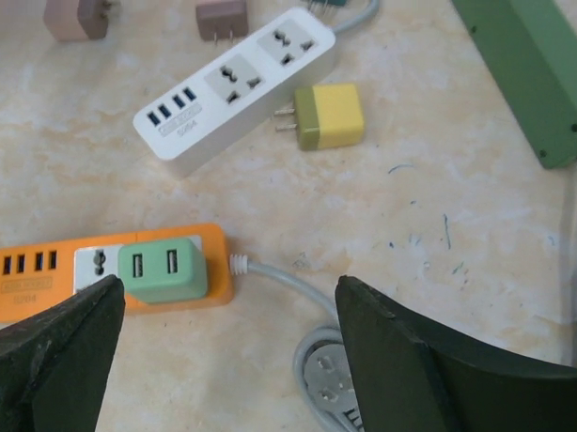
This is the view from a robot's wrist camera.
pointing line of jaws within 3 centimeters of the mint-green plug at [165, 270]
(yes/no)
no

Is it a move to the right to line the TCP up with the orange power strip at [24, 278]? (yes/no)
no

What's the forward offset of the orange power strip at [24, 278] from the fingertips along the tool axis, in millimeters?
62 millimeters

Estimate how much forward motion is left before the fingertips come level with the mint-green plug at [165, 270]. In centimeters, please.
3.5 centimeters

